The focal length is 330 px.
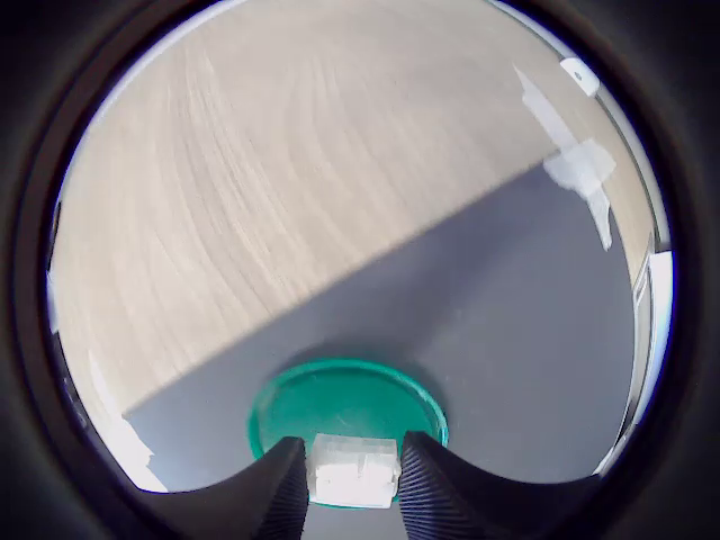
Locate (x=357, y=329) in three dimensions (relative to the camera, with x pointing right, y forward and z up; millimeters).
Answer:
(-2, 120, -19)

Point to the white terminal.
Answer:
(354,469)

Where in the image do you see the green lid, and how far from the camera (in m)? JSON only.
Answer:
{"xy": [343, 404], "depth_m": 0.117}

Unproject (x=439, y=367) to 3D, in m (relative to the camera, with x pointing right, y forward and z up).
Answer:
(0.030, 0.121, -0.035)

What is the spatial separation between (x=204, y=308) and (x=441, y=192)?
0.11 m

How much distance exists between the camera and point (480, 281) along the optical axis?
122 millimetres

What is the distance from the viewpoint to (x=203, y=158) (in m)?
0.12

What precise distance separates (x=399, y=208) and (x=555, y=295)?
8.5 cm

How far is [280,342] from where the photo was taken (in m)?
0.12

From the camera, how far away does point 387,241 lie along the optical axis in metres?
0.12

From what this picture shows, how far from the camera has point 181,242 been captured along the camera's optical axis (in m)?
0.12

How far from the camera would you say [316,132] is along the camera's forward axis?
12.0 cm

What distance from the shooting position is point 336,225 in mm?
120

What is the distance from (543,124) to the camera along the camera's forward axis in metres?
0.12

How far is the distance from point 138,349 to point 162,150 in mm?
109

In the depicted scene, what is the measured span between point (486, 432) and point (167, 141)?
225 millimetres
